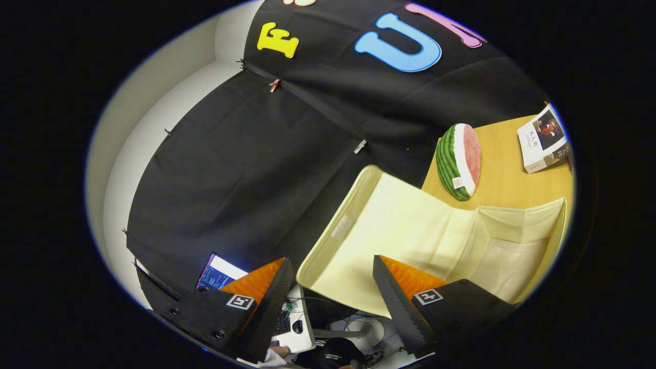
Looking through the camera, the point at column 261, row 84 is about 31.5 inches away.
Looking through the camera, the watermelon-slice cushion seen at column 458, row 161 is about 14.4 inches away.
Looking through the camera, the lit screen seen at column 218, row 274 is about 21.2 inches away.
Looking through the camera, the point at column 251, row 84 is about 30.9 inches away.
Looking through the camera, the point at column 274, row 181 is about 32.4 inches away.
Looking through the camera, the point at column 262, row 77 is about 31.6 inches away.
